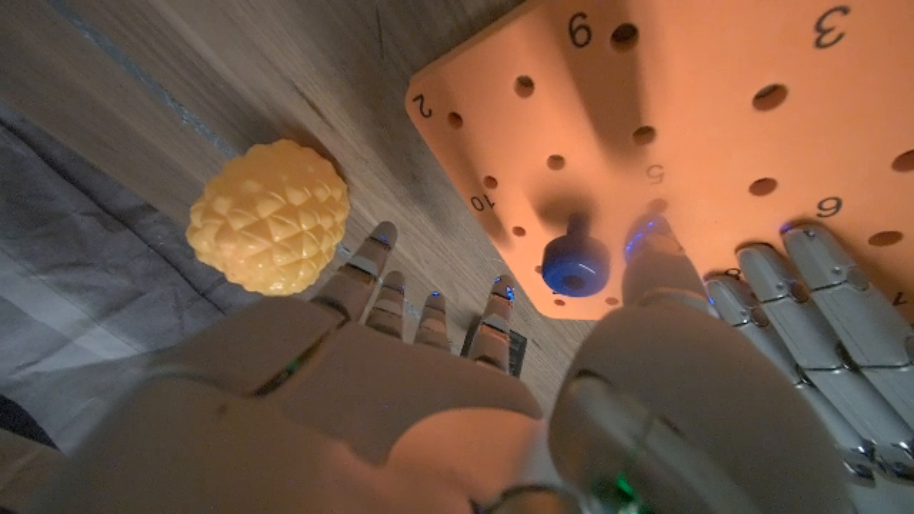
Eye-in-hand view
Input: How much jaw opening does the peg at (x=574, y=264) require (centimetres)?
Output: 3.1 centimetres.
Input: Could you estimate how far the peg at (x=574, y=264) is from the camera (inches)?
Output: 5.9 inches.
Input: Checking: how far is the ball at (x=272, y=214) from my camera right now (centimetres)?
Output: 18.0 centimetres.
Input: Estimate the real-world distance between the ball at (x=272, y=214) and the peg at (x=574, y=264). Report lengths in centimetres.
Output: 16.5 centimetres.
